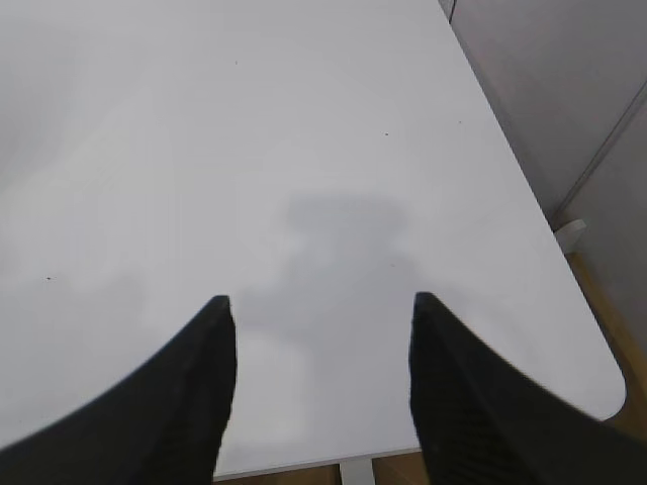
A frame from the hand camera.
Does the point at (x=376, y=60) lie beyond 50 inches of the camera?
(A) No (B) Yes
(A) No
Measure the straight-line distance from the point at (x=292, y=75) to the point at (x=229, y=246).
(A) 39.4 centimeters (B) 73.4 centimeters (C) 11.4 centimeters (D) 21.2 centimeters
(D) 21.2 centimeters
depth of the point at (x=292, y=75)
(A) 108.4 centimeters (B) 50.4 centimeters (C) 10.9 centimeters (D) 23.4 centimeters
(B) 50.4 centimeters
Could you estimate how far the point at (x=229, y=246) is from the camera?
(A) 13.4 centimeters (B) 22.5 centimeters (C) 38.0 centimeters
(C) 38.0 centimeters
